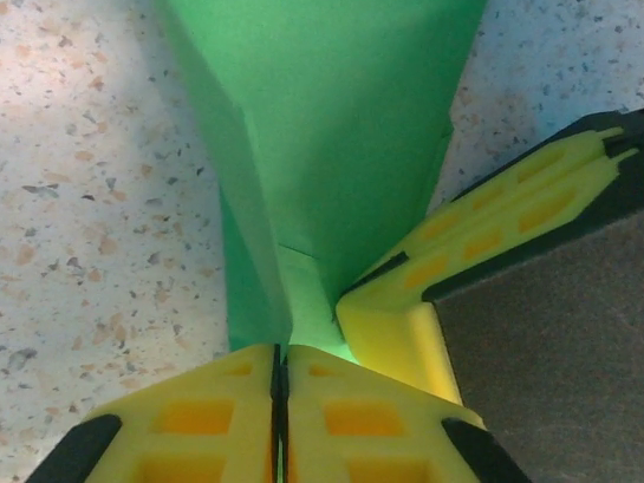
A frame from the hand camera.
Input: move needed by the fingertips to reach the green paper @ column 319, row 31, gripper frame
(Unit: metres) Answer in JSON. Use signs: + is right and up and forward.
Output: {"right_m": 0.008, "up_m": 0.059, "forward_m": 0.044}
